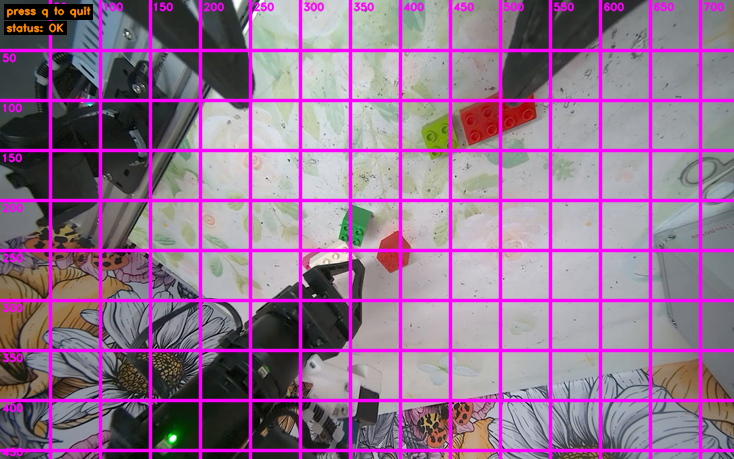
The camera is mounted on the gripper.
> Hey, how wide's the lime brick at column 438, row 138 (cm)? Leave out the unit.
3.1
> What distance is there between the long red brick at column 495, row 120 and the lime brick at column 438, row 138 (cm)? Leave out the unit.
5.4
